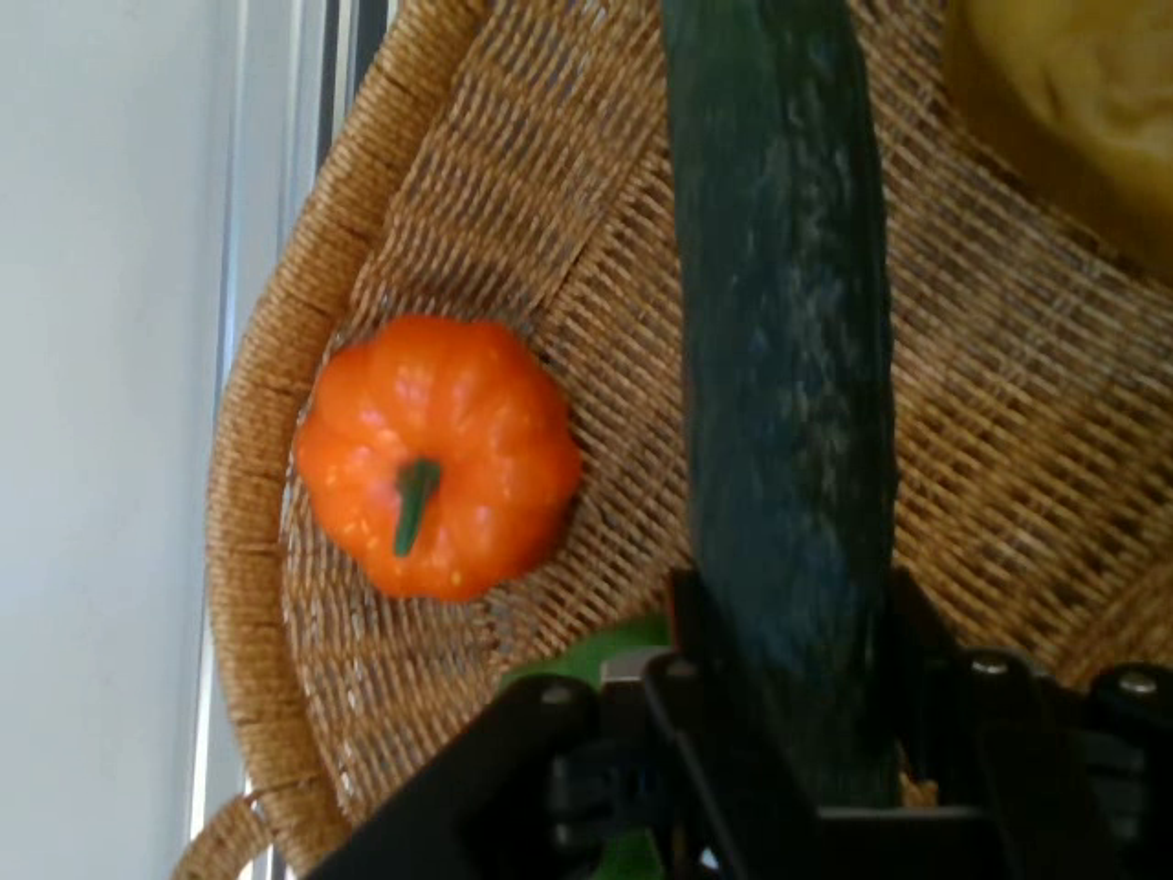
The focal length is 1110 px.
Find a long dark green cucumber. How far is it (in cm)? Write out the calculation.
Pixel: (779, 369)
Endpoints: (687, 408), (890, 398)
Apparent size = sqrt((890 - 687)^2 + (408 - 398)^2) = 203 px
Real size ≈ 3.0 cm
Depth = focal length * real size / apparent size = 1110 * 3.0 / 203 = 16.4 cm
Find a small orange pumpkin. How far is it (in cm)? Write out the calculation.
Pixel: (435, 453)
Endpoints: (369, 338), (514, 580)
Apparent size = sqrt((514 - 369)^2 + (580 - 338)^2) = 282 px
Real size ≈ 7.8 cm
Depth = focal length * real size / apparent size = 1110 * 7.8 / 282 = 30.7 cm
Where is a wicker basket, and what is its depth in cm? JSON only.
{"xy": [460, 202], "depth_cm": 31.3}
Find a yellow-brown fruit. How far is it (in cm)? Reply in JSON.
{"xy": [1082, 90], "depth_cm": 22.7}
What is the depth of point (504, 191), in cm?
31.5
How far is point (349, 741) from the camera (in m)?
0.335
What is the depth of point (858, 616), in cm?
15.7
